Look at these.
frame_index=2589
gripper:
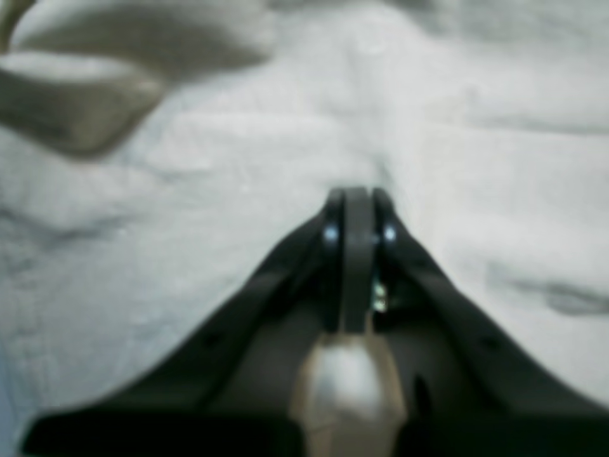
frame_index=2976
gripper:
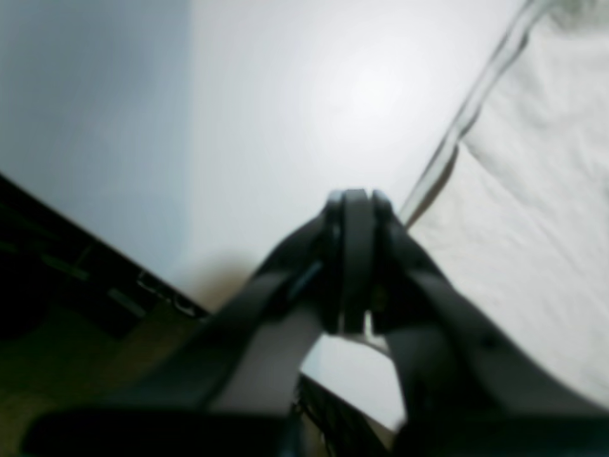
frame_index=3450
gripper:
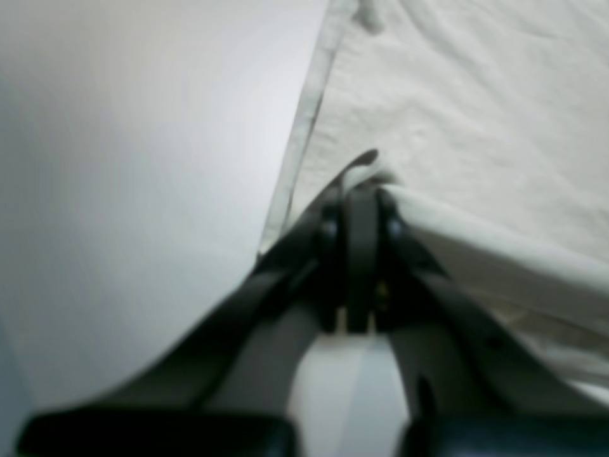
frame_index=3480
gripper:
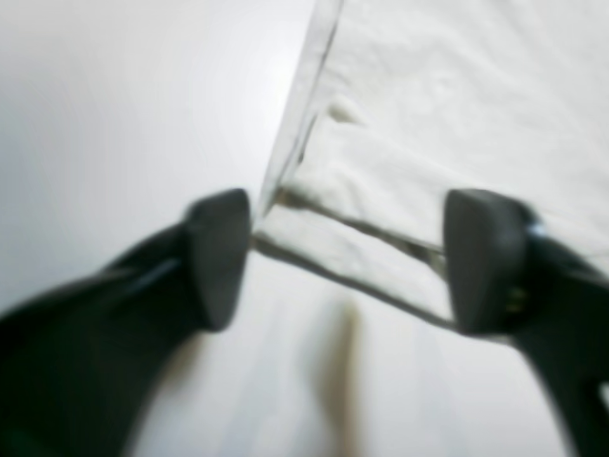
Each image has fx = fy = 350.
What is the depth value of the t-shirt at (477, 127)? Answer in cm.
about 19.7 centimetres
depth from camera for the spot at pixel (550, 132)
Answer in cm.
about 20.5 centimetres
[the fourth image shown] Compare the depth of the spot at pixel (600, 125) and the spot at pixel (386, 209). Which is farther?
the spot at pixel (600, 125)
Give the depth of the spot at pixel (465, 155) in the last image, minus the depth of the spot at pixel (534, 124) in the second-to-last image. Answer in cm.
-4.4 centimetres
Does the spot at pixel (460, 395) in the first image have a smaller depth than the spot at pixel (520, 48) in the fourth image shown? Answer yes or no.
yes
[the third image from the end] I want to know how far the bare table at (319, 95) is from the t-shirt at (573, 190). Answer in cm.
about 17.3 centimetres
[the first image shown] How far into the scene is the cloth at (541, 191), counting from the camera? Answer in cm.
about 11.7 centimetres
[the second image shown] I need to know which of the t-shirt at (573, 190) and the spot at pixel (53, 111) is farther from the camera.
the t-shirt at (573, 190)
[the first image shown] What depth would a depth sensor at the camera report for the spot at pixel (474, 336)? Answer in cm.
about 6.0 centimetres
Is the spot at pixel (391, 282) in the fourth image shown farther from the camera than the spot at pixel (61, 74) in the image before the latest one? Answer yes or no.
no
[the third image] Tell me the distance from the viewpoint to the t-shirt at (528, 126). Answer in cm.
about 23.7 centimetres
